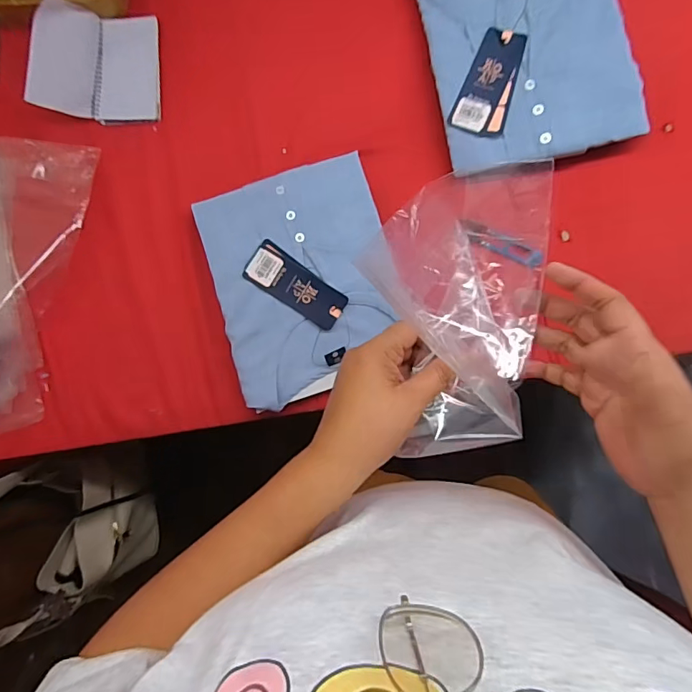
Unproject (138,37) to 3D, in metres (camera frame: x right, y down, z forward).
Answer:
(-0.273, -0.404, 0.560)

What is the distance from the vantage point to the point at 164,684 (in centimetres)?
24.1

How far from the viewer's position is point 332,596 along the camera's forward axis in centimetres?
26.6

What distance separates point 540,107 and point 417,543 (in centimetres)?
46.4

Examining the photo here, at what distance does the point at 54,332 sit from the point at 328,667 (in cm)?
51.4

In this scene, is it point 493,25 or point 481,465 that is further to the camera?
point 481,465

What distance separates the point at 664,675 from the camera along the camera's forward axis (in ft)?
0.733

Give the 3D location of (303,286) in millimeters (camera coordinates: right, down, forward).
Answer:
(-53, -71, 537)

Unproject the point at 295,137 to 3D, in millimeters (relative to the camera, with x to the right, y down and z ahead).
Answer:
(-68, -269, 578)

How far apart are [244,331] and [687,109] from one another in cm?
95.9

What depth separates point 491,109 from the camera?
52.1 cm

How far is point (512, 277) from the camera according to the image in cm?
40.1

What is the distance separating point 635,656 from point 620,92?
1.718 ft

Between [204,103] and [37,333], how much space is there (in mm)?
364

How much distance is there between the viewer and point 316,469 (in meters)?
0.357

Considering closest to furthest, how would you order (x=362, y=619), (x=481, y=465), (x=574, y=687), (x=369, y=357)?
(x=574, y=687) → (x=362, y=619) → (x=369, y=357) → (x=481, y=465)

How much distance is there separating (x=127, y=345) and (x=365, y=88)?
1.457ft

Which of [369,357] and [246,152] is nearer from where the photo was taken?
[369,357]

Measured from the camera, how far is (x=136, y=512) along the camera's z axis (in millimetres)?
832

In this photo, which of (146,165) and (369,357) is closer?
(369,357)

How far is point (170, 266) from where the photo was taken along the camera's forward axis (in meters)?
0.559

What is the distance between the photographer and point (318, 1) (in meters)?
0.571

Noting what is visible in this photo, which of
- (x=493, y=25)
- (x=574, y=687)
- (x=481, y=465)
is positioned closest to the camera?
(x=574, y=687)
